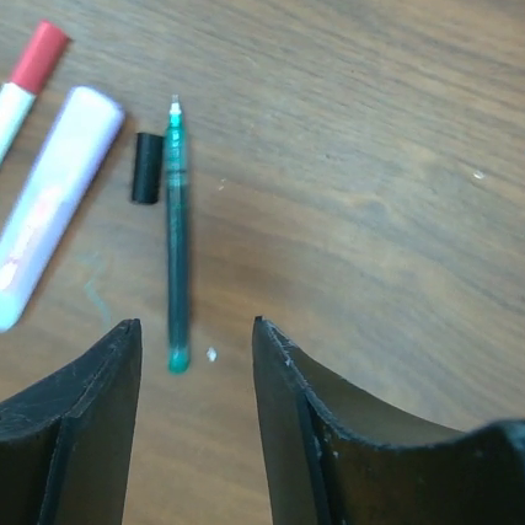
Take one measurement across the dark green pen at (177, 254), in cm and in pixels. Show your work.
Physical size ≈ 12.4 cm
Edges: (175, 96), (180, 371)
Size in the image = √((180 − 175)² + (371 − 96)²) = 275 px
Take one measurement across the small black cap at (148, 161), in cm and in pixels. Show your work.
Physical size ≈ 3.0 cm
Edges: (144, 203), (151, 134)
Size in the image = √((151 − 144)² + (203 − 134)²) = 69 px
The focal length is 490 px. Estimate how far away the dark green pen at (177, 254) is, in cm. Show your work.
Distance = focal length × physical size / size in the image = 490 × 12.4 / 275 = 22.1 cm
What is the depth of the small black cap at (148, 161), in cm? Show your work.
Distance = focal length × physical size / size in the image = 490 × 3.0 / 69 = 21.3 cm
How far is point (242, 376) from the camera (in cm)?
23.0
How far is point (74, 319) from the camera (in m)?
0.234
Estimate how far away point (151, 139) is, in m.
0.207
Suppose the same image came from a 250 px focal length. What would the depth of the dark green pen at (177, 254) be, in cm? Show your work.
Distance = focal length × physical size / size in the image = 250 × 12.4 / 275 = 11.3 cm
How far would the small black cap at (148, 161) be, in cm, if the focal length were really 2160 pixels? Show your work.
Distance = focal length × physical size / size in the image = 2160 × 3.0 / 69 = 93.9 cm
